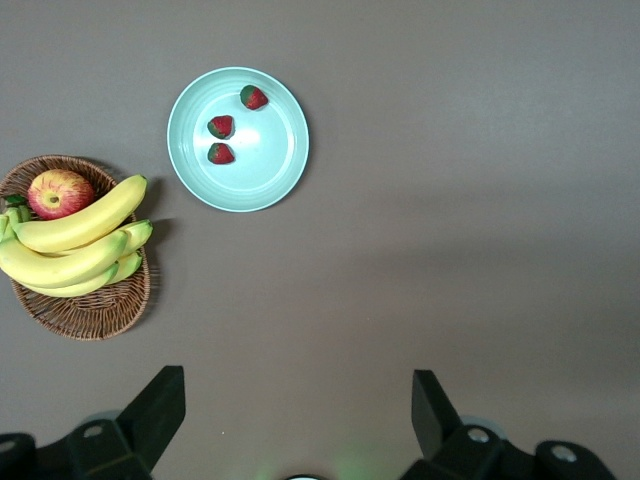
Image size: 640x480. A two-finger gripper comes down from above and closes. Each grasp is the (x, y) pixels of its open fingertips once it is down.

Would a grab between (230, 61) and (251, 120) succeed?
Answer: Yes

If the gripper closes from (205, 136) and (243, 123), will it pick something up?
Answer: Yes

